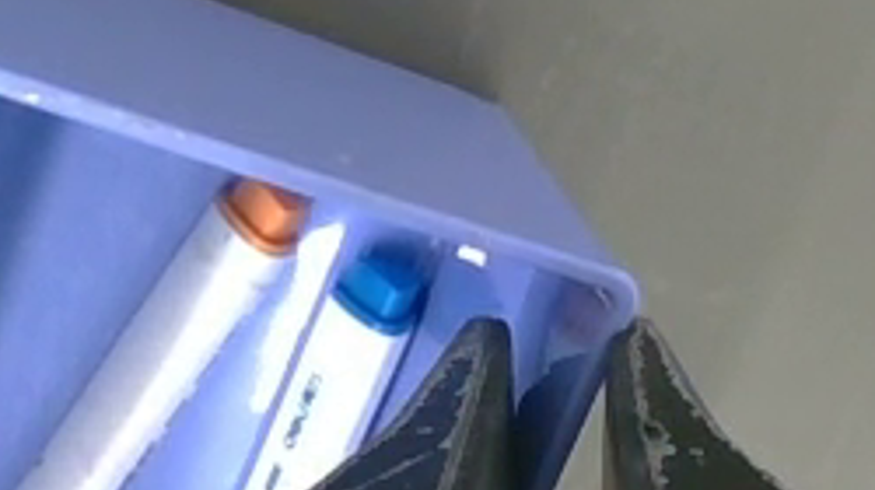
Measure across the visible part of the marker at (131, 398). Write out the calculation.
Real size ≈ 1.1 cm
Edge pixels: (97, 376), (167, 423)
Size in the image = √((167 − 97)² + (423 − 376)²) = 84 px
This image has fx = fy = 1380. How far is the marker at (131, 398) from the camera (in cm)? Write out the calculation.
Distance from the camera = focal length × real size / size in the image = 1380 × 1.1 / 84 = 18.1 cm
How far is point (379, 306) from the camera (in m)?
0.182
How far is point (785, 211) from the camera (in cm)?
21.3
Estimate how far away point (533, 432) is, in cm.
13.5
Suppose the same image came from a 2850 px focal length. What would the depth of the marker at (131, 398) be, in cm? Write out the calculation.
Distance from the camera = focal length × real size / size in the image = 2850 × 1.1 / 84 = 37.3 cm
